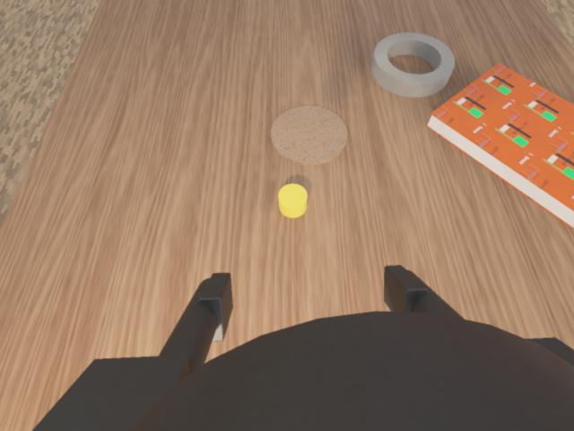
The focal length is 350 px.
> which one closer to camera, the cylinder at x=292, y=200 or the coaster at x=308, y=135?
The cylinder.
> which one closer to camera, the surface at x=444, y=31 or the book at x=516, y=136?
The book at x=516, y=136.
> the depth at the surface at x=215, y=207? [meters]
About 0.408 meters.
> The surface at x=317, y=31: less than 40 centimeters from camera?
No.
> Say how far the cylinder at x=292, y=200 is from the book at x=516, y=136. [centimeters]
About 28.5 centimeters.
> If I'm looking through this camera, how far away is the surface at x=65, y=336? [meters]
About 0.338 meters.
